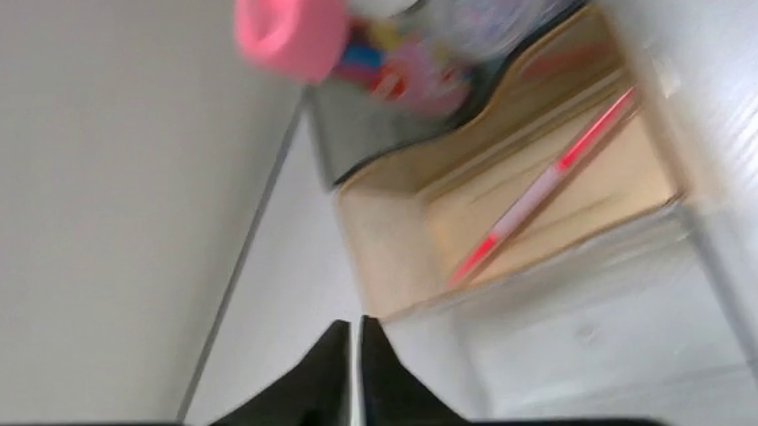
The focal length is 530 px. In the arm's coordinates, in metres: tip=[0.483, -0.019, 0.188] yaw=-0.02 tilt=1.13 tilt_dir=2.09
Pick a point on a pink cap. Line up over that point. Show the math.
Pink cap: pixel (290, 20)
Spot straight below the gripper: (603, 302)
Gap right in the picture: about -0.066 m
Gap up in the picture: about 0.119 m
Picture right, in the arm's axes = (cos(yaw), sin(yaw)) = (cos(-0.02), sin(-0.02)) = (1.000, -0.020)
Picture up, in the arm's axes = (-sin(yaw), cos(yaw)) = (0.020, 1.000)
Move = gap right * picture right + gap up * picture up = -0.066 * (1.000, -0.020) + 0.119 * (0.020, 1.000) = (-0.064, 0.120) m
Goal = tip + move = (0.483, -0.019) + (-0.064, 0.120) = (0.419, 0.101) m
Length of the move = sqrt((-0.064)^2 + 0.120^2) = 0.136 m
Lined up already (within 0.02 m)? 0.136 >= 0.02, so no
